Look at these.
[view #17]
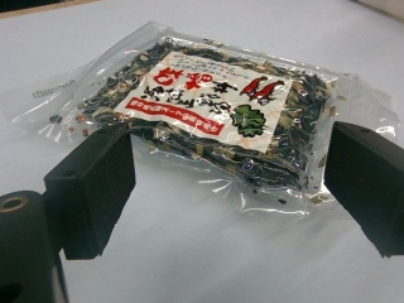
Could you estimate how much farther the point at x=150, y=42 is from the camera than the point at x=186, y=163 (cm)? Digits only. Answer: 10
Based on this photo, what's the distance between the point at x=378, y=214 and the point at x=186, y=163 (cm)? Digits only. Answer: 13
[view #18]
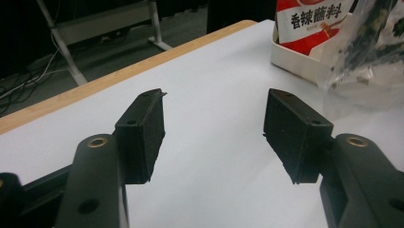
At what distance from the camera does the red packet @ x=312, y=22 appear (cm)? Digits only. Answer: 40
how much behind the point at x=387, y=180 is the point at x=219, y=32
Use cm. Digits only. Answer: 56
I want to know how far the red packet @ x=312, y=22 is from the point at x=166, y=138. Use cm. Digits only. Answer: 35
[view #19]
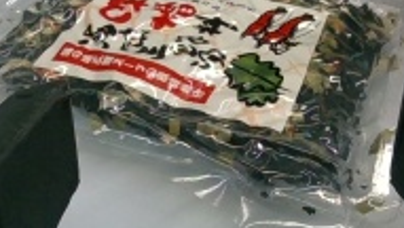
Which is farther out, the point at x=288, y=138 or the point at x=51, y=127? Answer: point at x=288, y=138
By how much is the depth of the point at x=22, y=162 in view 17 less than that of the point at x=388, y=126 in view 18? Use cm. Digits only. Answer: 12
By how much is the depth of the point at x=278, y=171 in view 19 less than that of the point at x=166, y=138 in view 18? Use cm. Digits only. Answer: 13
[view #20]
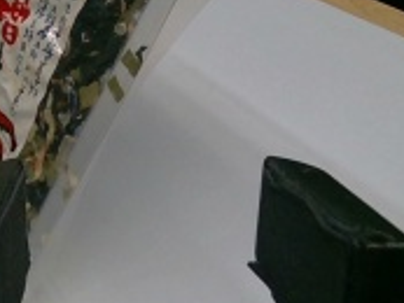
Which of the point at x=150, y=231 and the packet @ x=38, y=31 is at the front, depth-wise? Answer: packet @ x=38, y=31
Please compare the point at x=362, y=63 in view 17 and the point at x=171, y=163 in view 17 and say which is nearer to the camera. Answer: point at x=171, y=163 in view 17
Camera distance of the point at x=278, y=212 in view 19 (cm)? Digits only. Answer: 17
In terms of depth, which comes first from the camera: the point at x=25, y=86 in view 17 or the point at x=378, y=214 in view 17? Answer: point at x=378, y=214 in view 17
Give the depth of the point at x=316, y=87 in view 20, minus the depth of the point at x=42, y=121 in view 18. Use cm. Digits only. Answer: 8
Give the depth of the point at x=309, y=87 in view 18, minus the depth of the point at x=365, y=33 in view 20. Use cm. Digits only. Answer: -9
